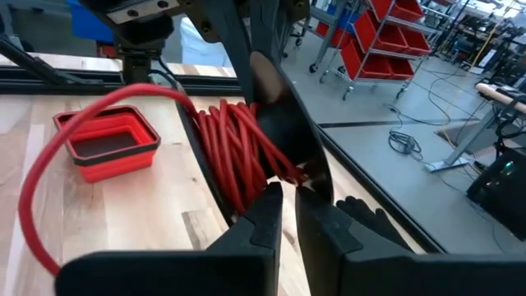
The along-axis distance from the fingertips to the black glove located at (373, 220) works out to 27.7 cm.
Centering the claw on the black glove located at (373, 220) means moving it 17.1 cm right and 21.1 cm down.
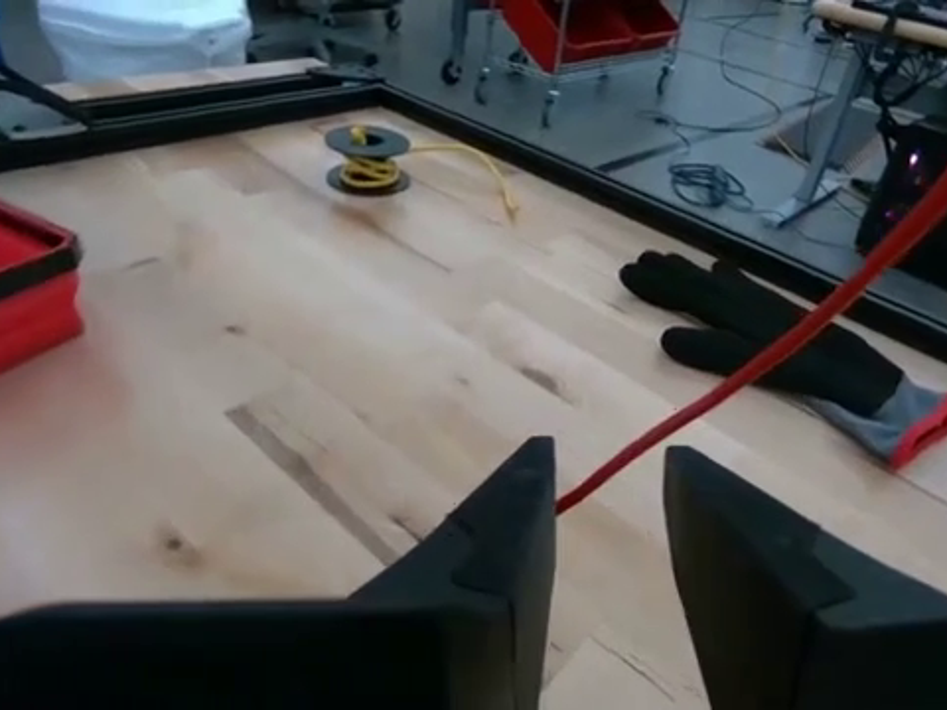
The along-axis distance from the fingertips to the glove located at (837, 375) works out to 25.0 cm.
